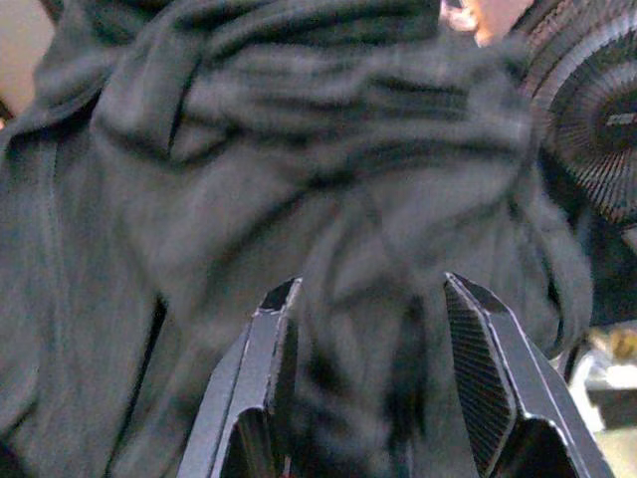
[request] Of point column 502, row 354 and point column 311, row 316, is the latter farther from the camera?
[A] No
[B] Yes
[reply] [B] Yes
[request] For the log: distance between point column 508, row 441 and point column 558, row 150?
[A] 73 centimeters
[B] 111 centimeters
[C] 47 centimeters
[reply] [C] 47 centimeters
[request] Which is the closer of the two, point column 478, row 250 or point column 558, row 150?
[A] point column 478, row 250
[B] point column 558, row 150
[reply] [A] point column 478, row 250
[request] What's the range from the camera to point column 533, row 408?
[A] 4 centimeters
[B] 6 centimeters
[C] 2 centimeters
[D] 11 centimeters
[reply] [B] 6 centimeters
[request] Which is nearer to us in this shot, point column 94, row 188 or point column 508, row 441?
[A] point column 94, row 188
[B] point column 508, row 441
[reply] [B] point column 508, row 441
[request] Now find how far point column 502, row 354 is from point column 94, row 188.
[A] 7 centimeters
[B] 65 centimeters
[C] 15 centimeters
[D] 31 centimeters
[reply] [C] 15 centimeters
